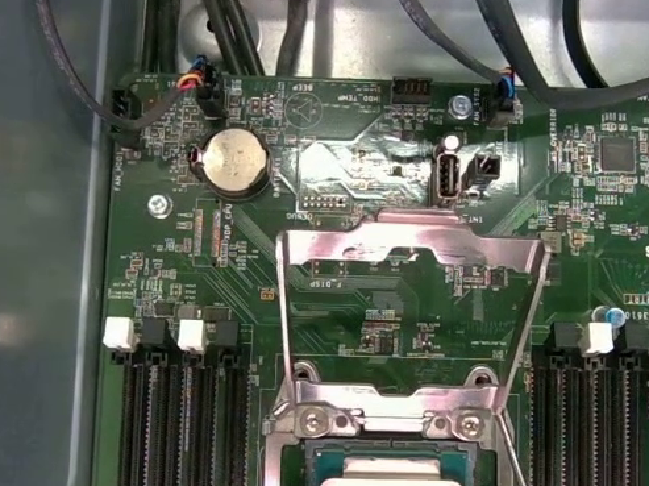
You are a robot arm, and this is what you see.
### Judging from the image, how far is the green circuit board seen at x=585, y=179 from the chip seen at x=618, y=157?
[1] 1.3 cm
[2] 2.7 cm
1

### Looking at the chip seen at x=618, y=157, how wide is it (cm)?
1.1 cm

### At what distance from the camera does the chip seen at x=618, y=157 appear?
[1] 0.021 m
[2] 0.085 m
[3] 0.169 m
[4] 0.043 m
3

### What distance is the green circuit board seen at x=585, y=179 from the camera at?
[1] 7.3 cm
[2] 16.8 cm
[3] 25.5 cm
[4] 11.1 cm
2

